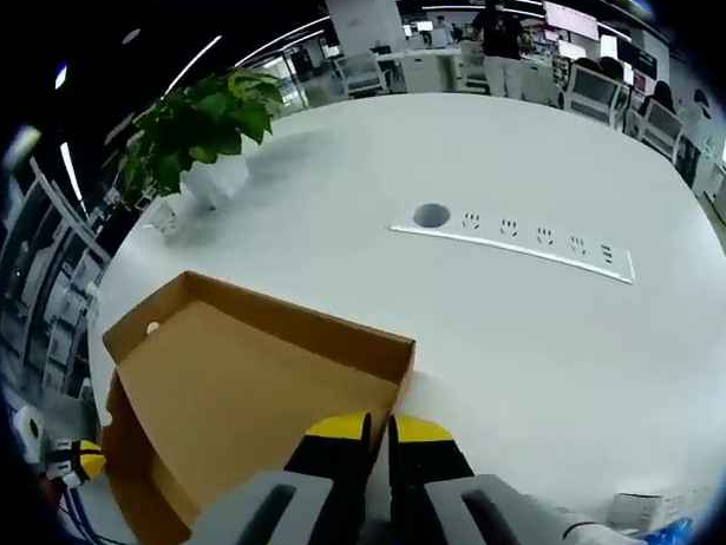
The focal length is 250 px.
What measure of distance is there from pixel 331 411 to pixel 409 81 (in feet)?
10.07

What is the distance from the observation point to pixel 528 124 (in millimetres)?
378

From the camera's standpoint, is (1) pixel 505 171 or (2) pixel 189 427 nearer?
(2) pixel 189 427

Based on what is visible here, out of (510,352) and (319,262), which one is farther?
(319,262)

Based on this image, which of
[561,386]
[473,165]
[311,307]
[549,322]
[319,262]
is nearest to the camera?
[561,386]

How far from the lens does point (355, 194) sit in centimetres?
33.8

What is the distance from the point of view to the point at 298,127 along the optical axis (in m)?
0.67

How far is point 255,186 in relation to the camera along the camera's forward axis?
1.540 feet

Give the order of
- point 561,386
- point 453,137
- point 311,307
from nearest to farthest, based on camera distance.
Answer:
1. point 561,386
2. point 311,307
3. point 453,137

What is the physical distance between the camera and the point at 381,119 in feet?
1.68

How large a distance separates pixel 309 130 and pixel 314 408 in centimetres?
68.1

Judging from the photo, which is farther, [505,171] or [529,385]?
[505,171]

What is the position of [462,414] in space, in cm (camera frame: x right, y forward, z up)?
(7.1, 14.8, -10.1)

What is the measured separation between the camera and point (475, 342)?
0.584 ft

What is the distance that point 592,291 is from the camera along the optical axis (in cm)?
16.4

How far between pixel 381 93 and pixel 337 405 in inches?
126.74

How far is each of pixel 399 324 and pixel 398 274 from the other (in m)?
0.05

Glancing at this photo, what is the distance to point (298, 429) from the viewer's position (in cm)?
14.2

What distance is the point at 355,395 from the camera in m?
0.16

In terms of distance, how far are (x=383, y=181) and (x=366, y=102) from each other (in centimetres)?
53.4

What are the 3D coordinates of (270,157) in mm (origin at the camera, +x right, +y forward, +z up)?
(-235, 558, 295)

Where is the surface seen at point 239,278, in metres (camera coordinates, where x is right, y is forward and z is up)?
(-0.166, 0.305, -0.006)

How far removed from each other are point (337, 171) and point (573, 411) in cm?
43.9
